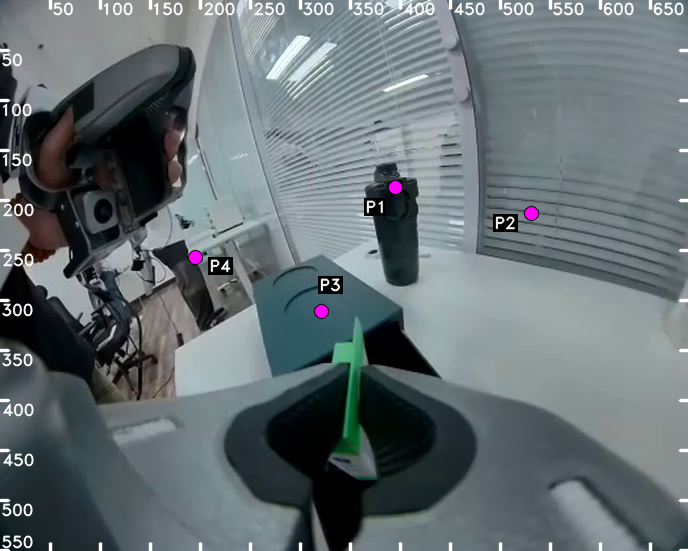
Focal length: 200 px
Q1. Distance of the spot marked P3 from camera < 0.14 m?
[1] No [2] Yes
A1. 1

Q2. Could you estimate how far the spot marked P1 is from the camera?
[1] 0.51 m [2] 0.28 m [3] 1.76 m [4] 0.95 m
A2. 2

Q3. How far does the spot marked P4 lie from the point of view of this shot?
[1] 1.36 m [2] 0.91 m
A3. 1

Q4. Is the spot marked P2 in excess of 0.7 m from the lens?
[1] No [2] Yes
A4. 1

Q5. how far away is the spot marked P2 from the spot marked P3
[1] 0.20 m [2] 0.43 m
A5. 2

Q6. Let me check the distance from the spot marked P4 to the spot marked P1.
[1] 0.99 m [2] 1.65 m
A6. 2

